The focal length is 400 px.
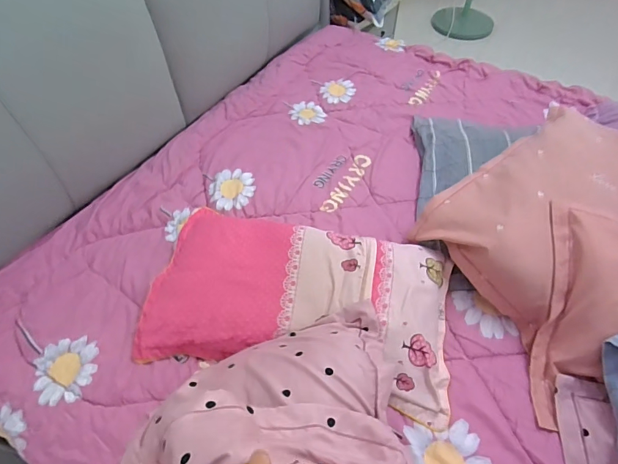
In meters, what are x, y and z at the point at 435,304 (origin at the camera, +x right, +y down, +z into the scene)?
(0.277, 0.159, 0.865)

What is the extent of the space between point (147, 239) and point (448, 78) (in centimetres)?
119.7

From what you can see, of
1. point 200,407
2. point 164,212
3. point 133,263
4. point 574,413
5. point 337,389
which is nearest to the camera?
point 200,407

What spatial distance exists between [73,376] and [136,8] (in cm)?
88.7

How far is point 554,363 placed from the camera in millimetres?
805

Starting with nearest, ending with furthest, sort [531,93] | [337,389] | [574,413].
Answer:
[337,389] → [574,413] → [531,93]

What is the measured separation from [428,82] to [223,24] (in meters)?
0.74

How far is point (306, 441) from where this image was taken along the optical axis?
1.795ft

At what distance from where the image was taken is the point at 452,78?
4.871 ft

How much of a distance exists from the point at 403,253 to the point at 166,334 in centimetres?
54.9

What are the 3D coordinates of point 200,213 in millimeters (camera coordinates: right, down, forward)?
(-288, -50, 1059)

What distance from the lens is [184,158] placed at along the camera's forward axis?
120.8cm

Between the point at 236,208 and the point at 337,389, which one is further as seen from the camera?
the point at 236,208

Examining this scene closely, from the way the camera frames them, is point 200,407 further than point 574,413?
No

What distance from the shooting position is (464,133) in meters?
1.20

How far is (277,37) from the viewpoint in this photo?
4.816 feet

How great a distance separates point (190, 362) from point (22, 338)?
1.212 ft

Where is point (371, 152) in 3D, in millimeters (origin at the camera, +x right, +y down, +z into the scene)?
(194, -246, 1231)

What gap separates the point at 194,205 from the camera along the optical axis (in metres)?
1.10

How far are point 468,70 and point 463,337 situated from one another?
1075mm

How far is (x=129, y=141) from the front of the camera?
1.14 metres

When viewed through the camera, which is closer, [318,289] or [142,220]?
[318,289]

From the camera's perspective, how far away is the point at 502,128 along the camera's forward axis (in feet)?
4.04
